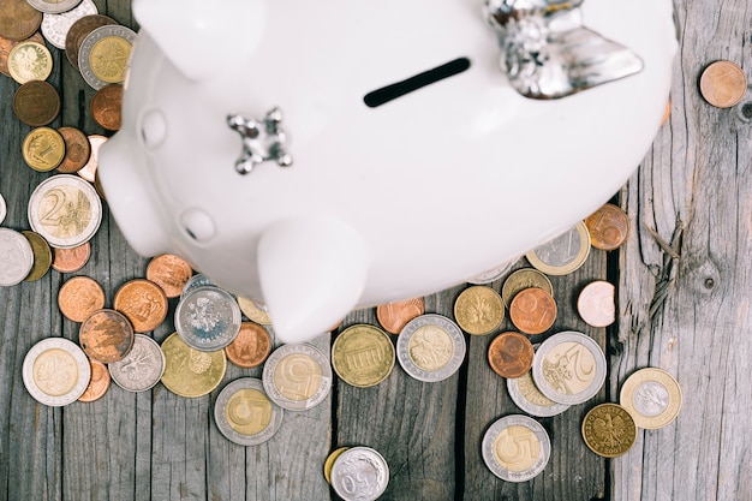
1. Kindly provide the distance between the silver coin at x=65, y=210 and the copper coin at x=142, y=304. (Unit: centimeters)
4
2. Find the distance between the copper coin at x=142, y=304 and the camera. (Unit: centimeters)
44
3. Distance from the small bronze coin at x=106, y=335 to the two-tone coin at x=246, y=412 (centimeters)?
6
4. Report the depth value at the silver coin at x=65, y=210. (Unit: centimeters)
43
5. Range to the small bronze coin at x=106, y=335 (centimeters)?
44
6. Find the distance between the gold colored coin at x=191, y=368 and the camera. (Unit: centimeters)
44
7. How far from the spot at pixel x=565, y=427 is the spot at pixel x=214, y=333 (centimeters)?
13
